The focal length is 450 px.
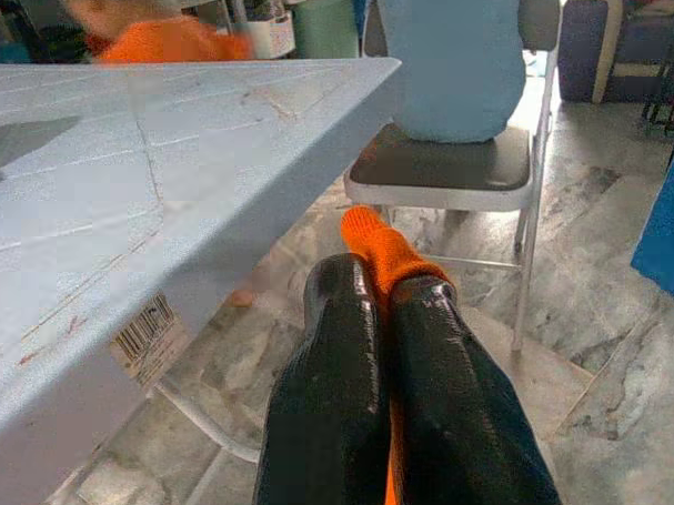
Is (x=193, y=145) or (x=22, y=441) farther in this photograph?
(x=193, y=145)

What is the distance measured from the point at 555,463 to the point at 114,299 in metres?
0.887

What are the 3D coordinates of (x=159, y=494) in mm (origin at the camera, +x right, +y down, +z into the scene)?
(-349, 475, 889)

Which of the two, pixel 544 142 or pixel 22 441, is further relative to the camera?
pixel 544 142

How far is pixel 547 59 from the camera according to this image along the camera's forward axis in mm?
955

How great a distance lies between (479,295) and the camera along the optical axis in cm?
119.9

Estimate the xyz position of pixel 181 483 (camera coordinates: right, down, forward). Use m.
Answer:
(-0.309, 0.459, 0.899)

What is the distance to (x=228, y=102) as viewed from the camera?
1.437 ft

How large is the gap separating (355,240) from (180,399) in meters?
0.712

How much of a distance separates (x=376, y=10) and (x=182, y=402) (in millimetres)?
889

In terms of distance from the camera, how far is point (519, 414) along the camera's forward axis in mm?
62

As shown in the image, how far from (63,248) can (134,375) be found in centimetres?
9.2

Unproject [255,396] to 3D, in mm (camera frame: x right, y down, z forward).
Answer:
(-184, 327, 1026)

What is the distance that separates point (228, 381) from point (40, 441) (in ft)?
3.097

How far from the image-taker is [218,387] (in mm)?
1063

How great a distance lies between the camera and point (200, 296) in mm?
237

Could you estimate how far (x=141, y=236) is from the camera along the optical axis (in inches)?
9.68

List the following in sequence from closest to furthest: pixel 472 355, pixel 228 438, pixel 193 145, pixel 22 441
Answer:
pixel 472 355, pixel 22 441, pixel 193 145, pixel 228 438

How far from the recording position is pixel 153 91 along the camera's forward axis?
1.688 ft

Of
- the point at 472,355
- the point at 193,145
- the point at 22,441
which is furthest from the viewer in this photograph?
the point at 193,145

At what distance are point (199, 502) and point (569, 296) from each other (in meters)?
0.979

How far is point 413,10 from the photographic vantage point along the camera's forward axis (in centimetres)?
95.0

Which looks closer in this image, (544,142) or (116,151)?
(116,151)
